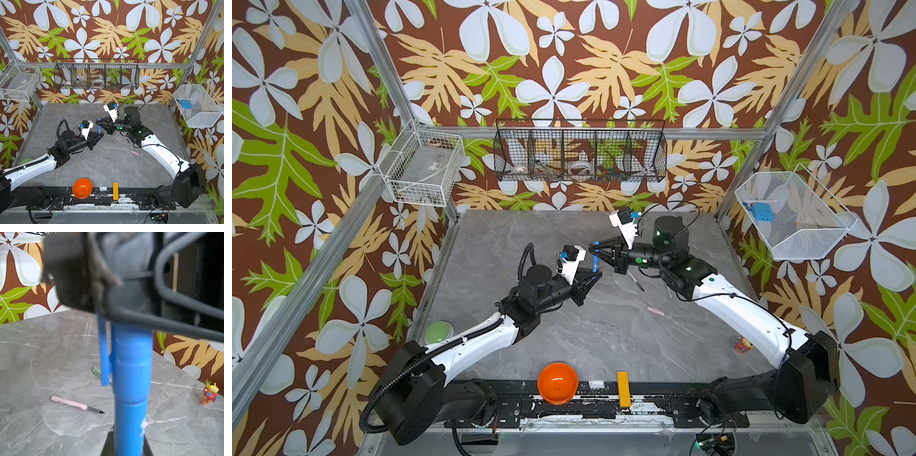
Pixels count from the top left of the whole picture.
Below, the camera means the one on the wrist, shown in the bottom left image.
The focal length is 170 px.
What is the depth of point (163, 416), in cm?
44.6
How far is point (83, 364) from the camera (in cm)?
49.7
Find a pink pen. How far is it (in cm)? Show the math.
Pixel: (76, 404)
Endpoints: (50, 397), (104, 413)
Apparent size = sqrt((104 - 50)**2 + (413 - 397)**2) = 56 px
Real size ~ 12.5 cm
Distance from the camera = focal length * real size / apparent size = 170 * 12.5 / 56 = 37.9 cm
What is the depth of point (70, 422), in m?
0.35
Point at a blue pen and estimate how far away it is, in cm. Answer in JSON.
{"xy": [130, 432], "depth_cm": 6.4}
